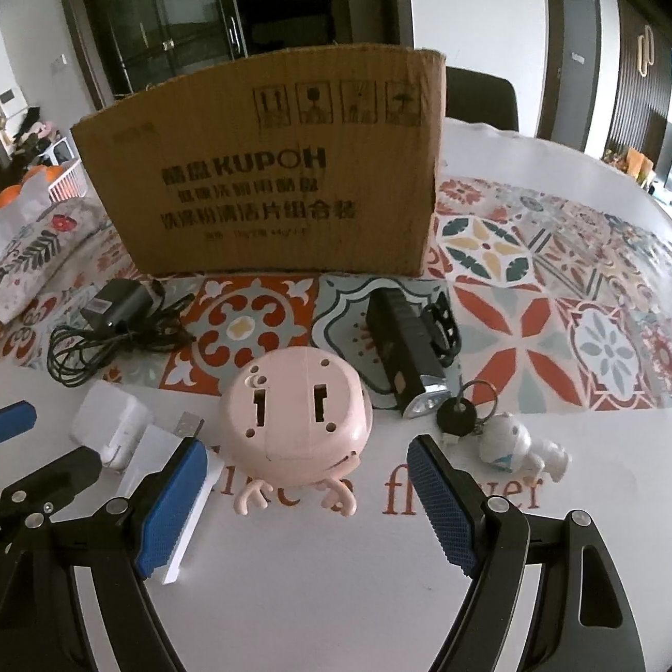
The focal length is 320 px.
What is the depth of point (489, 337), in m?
0.18
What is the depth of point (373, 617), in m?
0.11
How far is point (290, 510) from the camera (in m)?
0.14
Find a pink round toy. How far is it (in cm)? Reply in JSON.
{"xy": [296, 411], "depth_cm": 13.2}
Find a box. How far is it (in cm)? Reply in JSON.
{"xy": [293, 159], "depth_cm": 14.6}
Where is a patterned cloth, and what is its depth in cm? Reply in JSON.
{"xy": [578, 311], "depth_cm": 17.9}
